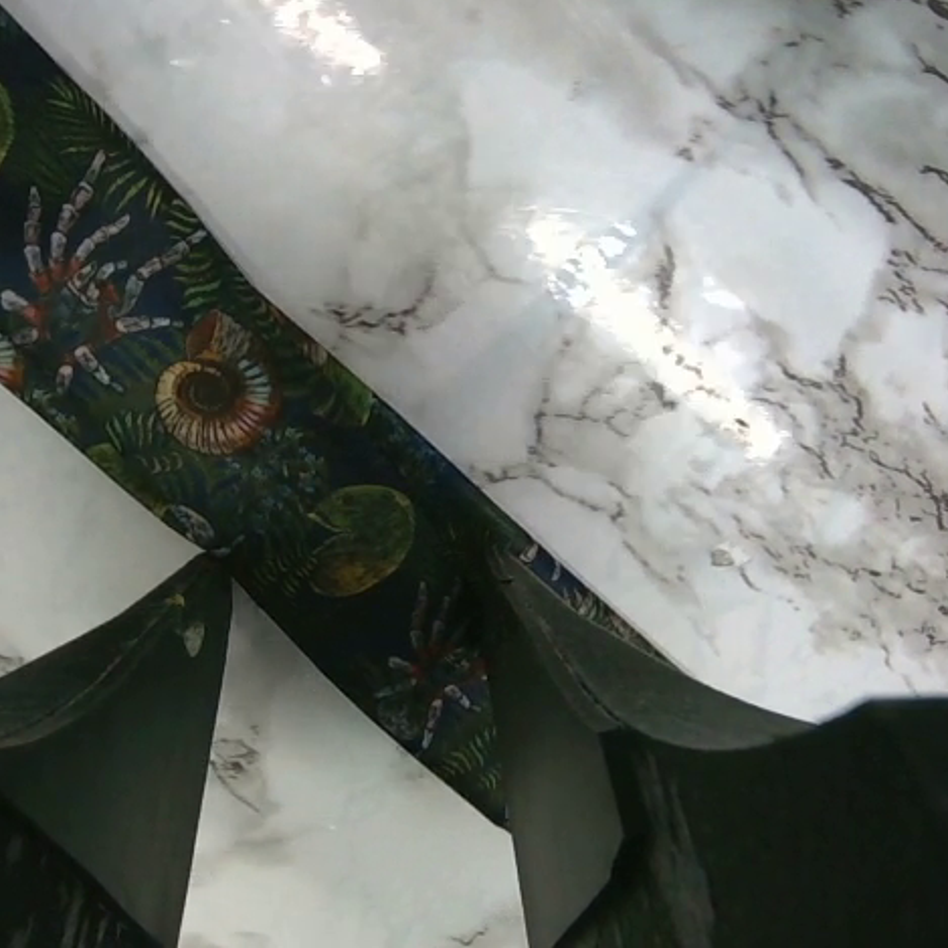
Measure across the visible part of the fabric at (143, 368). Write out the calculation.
Physical size ≈ 4.2 cm
Endpoints: (78, 445), (232, 265)
Size in pixels = √((232 - 78)² + (445 - 265)²) = 237 px
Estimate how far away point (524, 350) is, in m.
0.141
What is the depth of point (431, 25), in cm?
12.3
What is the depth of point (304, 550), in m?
0.142
